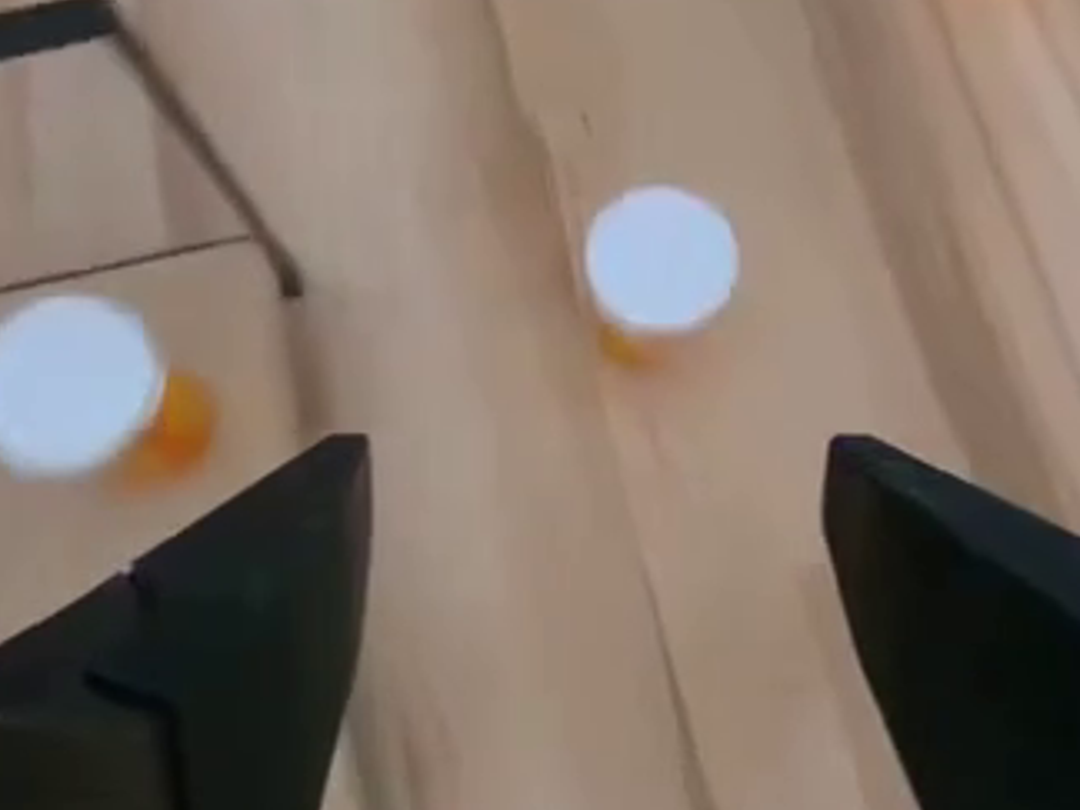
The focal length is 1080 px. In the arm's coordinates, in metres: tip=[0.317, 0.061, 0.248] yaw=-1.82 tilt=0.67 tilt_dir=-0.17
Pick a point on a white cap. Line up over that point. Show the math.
White cap: at (75, 371)
Going straight down, the gripper lands at: (589, 589)
Gap right in the picture ≈ -0.128 m
Gap up in the picture ≈ 0.047 m
Picture right, in the arm's axes = (cos(yaw), sin(yaw)) = (cos(-1.82), sin(-1.82)) = (-0.247, -0.969)
Picture up, in the arm's axes = (-sin(yaw), cos(yaw)) = (0.969, -0.247)
Move = gap right × picture right + gap up × picture up = -0.128 × (-0.247, -0.969) + 0.047 × (0.969, -0.247) = (0.077, 0.112) m
Goal = tip + move = (0.317, 0.061) + (0.077, 0.112) = (0.394, 0.173) m
Length of the move = √(0.077² + 0.112²) = 0.136 m
Lined up before the move (within 0.02 m)? 0.136 ≥ 0.02, so no
